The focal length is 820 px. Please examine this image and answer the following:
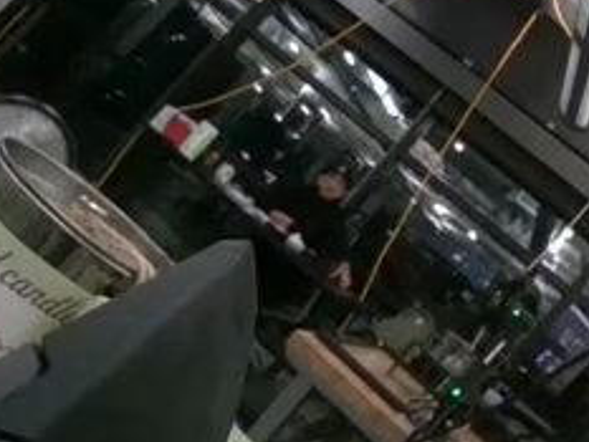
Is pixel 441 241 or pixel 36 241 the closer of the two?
pixel 36 241

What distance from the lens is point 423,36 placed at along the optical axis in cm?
505.4

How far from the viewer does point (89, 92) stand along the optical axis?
5326mm

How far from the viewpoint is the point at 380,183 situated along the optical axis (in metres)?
4.851

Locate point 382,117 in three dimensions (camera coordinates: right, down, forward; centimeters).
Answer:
(54.8, -63.3, 496.6)

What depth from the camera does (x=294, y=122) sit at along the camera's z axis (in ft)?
16.436

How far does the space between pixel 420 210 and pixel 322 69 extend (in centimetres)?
110.8

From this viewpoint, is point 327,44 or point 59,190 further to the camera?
point 327,44

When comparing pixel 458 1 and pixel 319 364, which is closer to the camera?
pixel 319 364

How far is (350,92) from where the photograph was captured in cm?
503.9

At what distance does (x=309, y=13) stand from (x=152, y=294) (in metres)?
5.323

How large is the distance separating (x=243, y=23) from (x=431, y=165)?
60.40 inches

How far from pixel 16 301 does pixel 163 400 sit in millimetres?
182

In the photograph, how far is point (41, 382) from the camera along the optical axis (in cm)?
7.2

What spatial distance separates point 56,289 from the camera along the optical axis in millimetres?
252

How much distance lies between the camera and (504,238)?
4636 mm

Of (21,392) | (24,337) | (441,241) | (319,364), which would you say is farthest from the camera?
(441,241)

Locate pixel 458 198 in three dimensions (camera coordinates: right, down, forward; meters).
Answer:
(0.970, -0.131, 4.738)

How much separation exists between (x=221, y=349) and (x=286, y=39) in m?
5.262

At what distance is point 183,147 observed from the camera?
15.948ft

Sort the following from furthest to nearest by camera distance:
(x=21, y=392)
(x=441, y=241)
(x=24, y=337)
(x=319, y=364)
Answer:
(x=441, y=241), (x=319, y=364), (x=24, y=337), (x=21, y=392)

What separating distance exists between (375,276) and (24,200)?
451.8 cm

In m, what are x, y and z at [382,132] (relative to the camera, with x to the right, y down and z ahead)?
(0.544, -0.535, 4.923)
